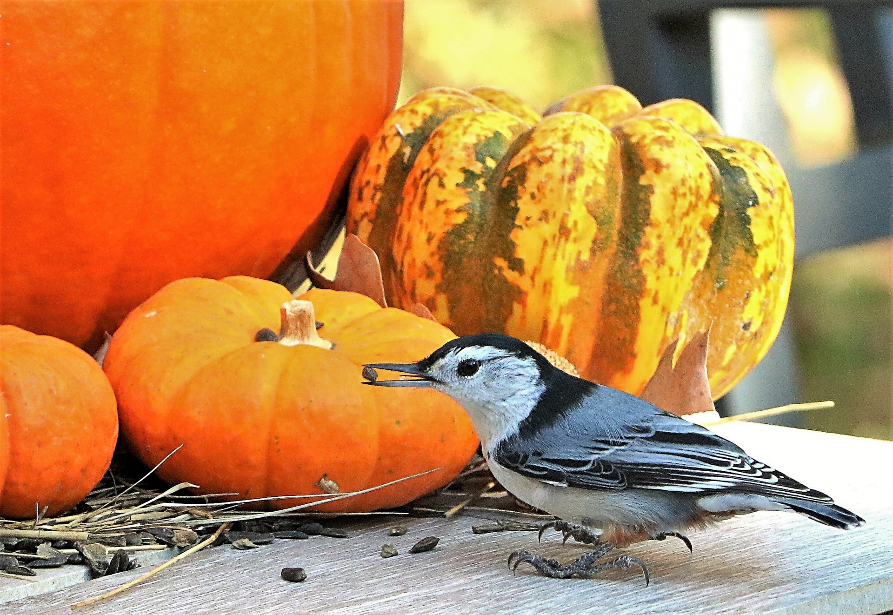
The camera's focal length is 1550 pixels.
What's the camera depth reading for the striped green and yellow gourd seen at (580,229)? (in inches)
19.5
Checking: how far is the white-breasted nuthatch seen at (602,454) from my camera right now? (in inches)
14.8
Estimate, in the real 3D scene, the distance from the spot at pixel (585,164) to the white-breasted nuthatch seen at (602,454). (in inches)
5.7
As seen in the photo, which lies farther from the camera: the spot at pixel (454,174) or the small orange pumpkin seen at (281,395)?
spot at pixel (454,174)
